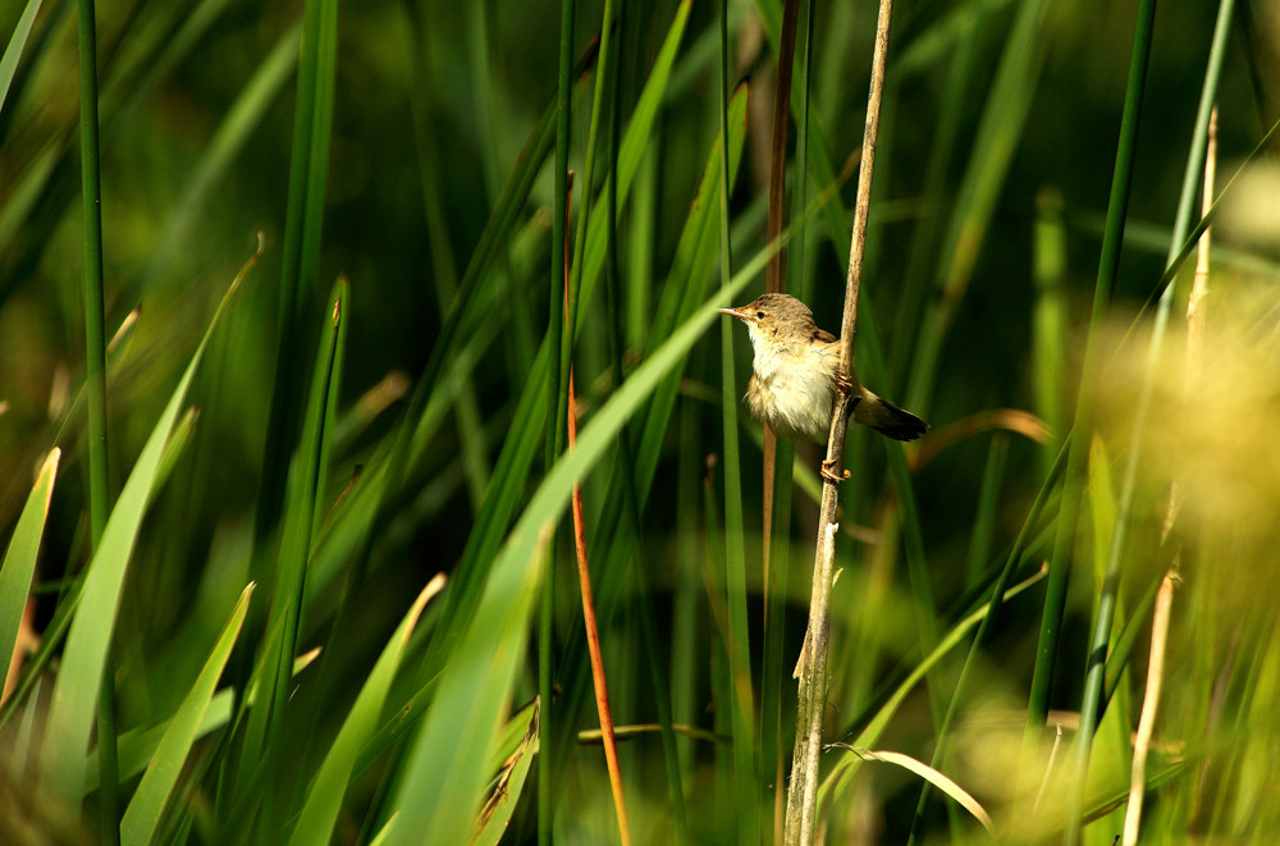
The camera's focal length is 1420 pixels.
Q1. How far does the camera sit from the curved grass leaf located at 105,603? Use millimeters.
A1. That's 786 millimeters.

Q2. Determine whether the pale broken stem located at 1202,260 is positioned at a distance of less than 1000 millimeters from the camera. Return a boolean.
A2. true

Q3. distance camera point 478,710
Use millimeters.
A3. Estimated at 644 millimeters.

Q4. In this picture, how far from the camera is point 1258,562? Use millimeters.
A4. Estimated at 576 millimeters.

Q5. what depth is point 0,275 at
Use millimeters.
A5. Close to 1061 millimeters.

